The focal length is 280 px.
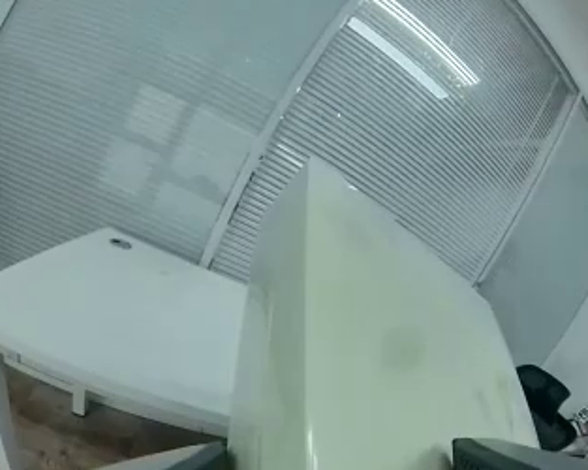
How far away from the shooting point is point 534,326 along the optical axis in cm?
122.8

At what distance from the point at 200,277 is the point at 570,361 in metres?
2.184

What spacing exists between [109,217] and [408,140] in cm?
102.2

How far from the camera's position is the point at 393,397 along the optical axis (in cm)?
8.2

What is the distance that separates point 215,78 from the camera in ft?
2.797

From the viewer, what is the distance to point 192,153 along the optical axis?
887 mm

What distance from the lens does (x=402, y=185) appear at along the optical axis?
0.997 meters

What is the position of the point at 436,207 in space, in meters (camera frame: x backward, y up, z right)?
(-1.028, 0.125, 0.543)

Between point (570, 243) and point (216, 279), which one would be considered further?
point (570, 243)

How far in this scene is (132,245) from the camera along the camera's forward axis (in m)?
0.795

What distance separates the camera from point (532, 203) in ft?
3.503

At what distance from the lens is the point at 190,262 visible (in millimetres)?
949

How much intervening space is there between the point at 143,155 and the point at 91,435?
101.5 cm

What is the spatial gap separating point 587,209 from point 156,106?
2045 millimetres

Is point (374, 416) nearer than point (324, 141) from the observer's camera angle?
Yes

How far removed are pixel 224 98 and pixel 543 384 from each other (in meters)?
1.622

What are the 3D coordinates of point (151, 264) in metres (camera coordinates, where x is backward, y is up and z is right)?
(-0.745, -0.065, -0.385)

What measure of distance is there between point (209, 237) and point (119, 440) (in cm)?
85.8

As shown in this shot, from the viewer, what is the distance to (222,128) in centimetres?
88.7

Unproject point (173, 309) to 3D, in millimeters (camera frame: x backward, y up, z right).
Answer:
(-607, -155, -272)

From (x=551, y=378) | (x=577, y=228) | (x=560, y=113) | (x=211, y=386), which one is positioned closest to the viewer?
(x=211, y=386)

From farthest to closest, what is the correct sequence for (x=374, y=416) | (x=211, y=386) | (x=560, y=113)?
(x=560, y=113), (x=211, y=386), (x=374, y=416)

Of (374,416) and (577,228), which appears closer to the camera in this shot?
(374,416)
